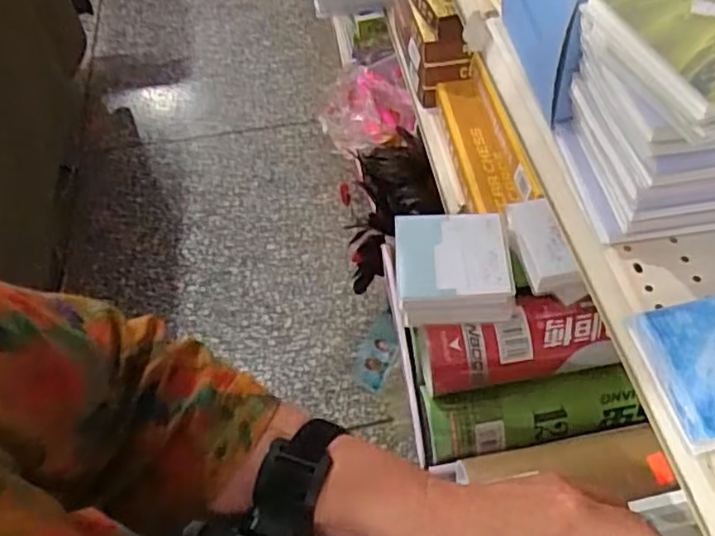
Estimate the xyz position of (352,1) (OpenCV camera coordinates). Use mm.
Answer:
(-4, -370, 919)

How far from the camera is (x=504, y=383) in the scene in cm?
50.8

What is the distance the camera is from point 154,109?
67.08 inches

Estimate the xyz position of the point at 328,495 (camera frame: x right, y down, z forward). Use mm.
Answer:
(-14, 123, 359)

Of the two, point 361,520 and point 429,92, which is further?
point 429,92

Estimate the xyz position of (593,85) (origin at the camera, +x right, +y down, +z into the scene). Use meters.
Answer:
(0.139, -0.108, 0.370)

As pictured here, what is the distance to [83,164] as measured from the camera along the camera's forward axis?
158.3 centimetres

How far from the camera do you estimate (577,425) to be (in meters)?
0.506

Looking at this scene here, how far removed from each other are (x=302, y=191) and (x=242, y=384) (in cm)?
112.8

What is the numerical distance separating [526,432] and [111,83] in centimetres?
156.5

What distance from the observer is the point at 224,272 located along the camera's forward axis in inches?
53.90

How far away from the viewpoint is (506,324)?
48.1 centimetres

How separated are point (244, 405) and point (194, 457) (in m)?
0.037

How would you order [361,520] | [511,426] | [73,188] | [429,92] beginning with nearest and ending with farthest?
[361,520]
[511,426]
[429,92]
[73,188]

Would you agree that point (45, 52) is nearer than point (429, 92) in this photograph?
No

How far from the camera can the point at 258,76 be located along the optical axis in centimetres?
172.5

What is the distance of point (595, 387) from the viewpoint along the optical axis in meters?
0.505

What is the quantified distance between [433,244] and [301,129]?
117.0cm

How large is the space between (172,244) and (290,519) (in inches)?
44.64

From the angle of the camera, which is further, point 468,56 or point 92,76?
point 92,76

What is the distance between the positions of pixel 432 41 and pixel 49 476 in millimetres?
568

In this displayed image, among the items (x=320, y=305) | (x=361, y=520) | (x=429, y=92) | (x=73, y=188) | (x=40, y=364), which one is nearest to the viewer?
(x=40, y=364)

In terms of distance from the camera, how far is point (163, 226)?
147.2 cm
